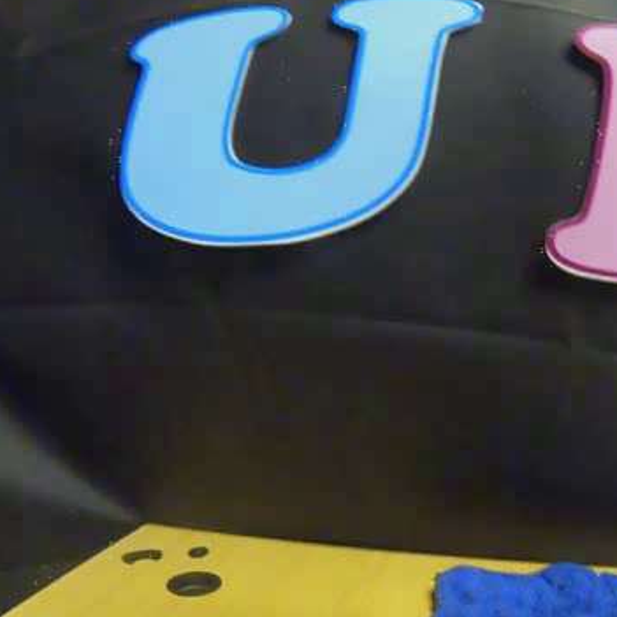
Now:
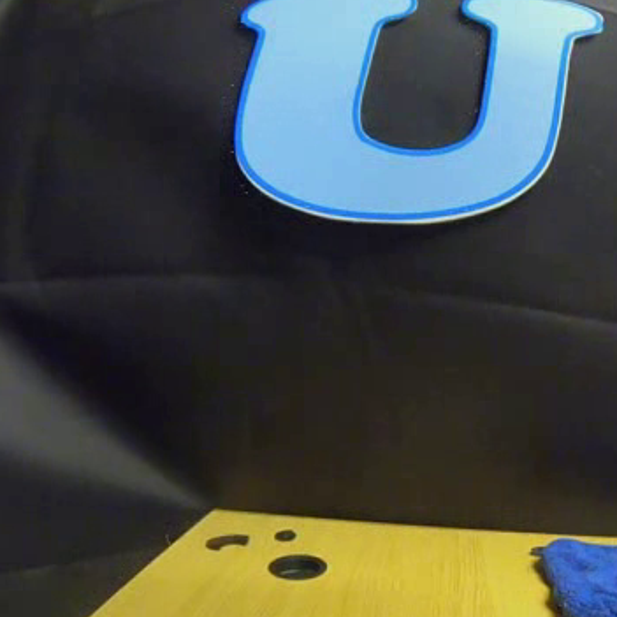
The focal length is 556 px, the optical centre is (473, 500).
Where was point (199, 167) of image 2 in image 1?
[100, 198]
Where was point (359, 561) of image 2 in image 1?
[255, 580]
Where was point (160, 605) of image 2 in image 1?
[53, 616]
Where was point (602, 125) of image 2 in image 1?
[481, 121]
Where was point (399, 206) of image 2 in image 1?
[266, 226]
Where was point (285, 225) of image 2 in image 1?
[170, 251]
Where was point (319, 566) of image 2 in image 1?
[214, 584]
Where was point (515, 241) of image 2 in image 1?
[392, 253]
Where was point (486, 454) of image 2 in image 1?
[381, 475]
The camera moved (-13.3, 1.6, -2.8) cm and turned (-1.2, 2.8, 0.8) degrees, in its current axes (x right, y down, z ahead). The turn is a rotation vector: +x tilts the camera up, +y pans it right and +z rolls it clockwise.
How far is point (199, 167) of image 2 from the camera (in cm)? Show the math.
Same point in image 1: (100, 198)
Lens distortion: too large to triangulate
Estimated depth ≈ 36.9 cm
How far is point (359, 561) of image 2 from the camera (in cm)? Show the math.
Same point in image 1: (255, 580)
Lens distortion: too large to triangulate
Estimated depth ≈ 54.1 cm
